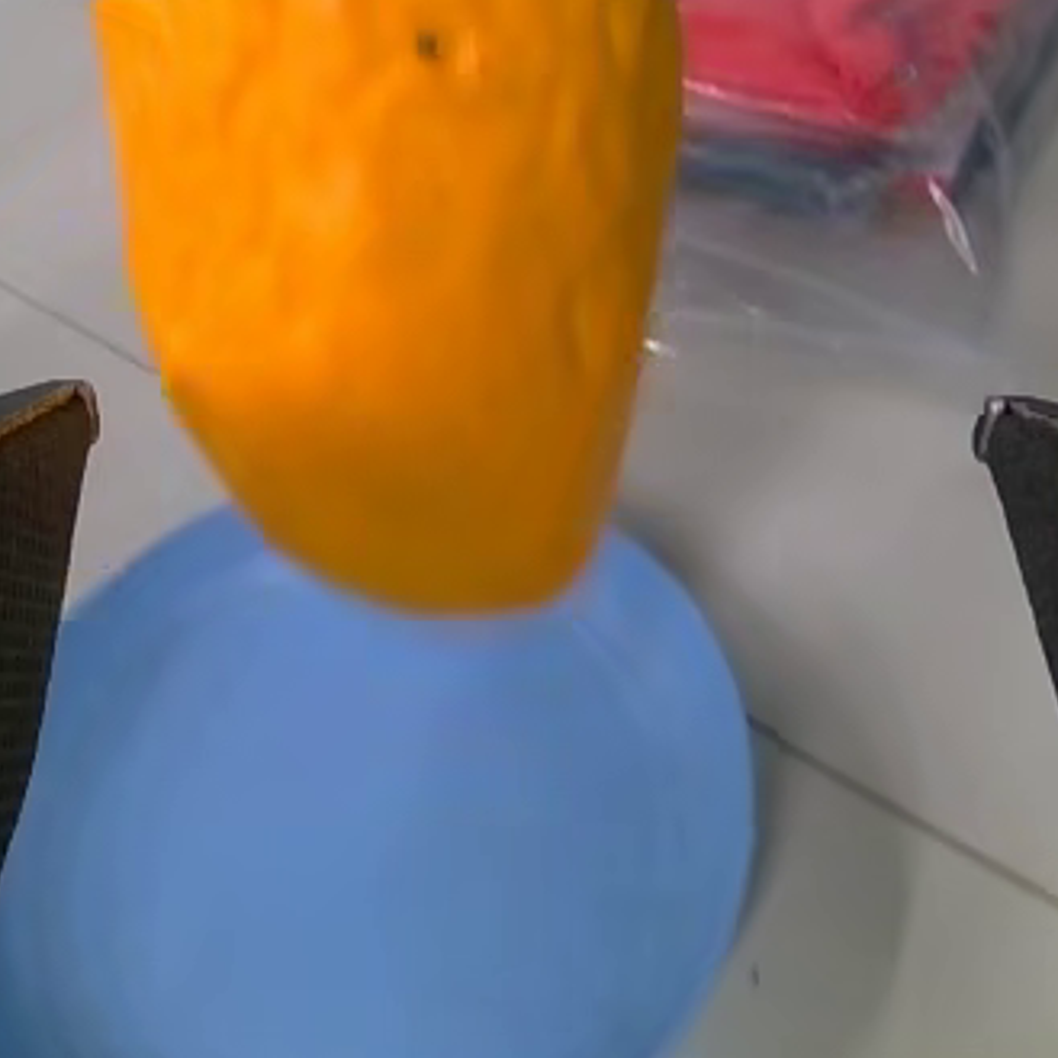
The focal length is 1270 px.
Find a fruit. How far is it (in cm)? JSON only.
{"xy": [400, 175], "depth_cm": 9.3}
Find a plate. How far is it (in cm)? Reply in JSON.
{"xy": [368, 879], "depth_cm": 30.0}
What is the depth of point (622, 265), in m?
0.101
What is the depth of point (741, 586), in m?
0.331
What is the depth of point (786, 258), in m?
0.395
